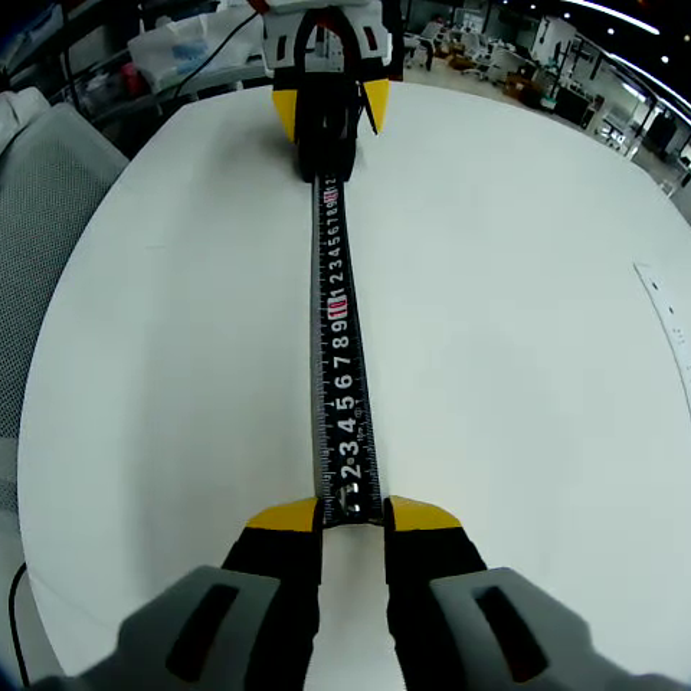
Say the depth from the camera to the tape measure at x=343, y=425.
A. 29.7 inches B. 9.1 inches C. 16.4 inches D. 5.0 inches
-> D. 5.0 inches
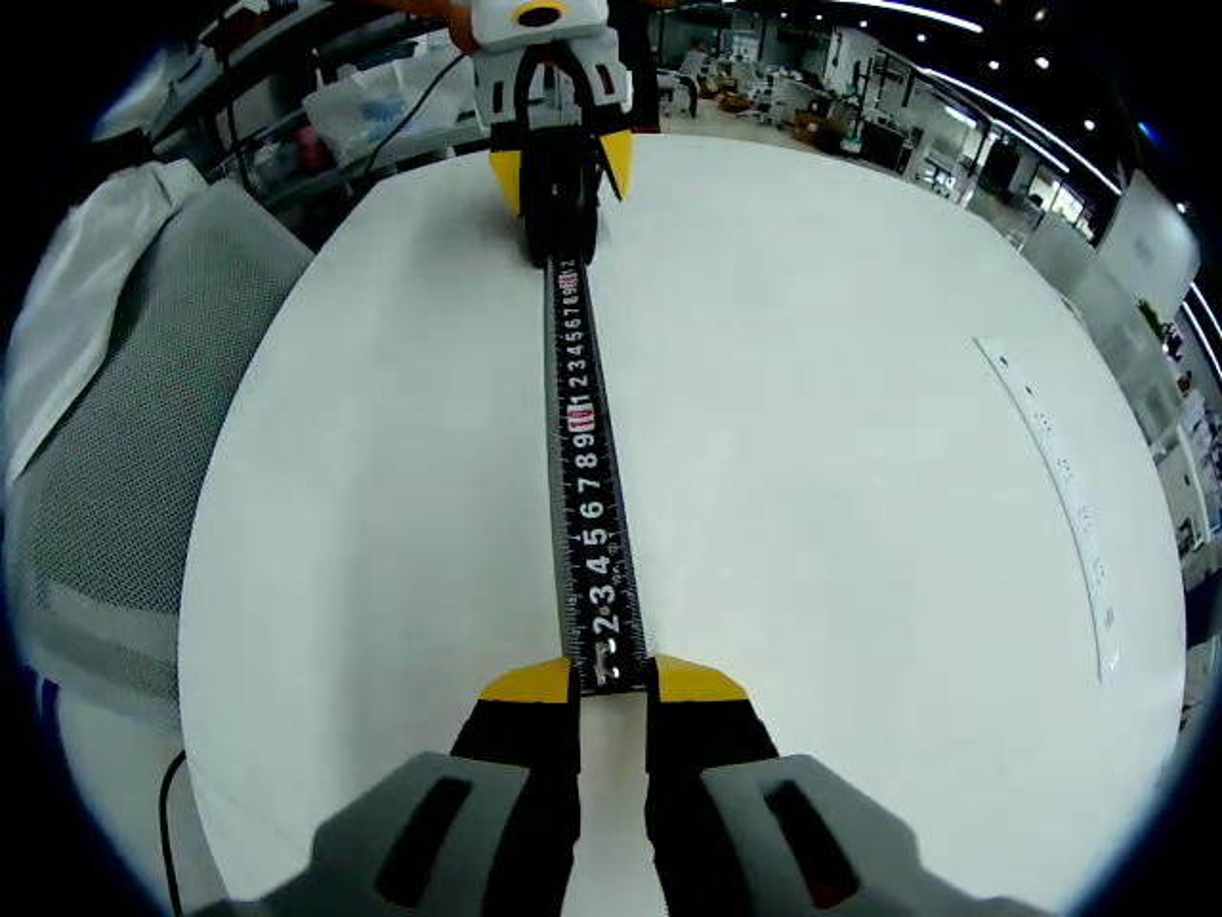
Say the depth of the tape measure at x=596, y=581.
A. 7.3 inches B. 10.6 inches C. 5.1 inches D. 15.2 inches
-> C. 5.1 inches
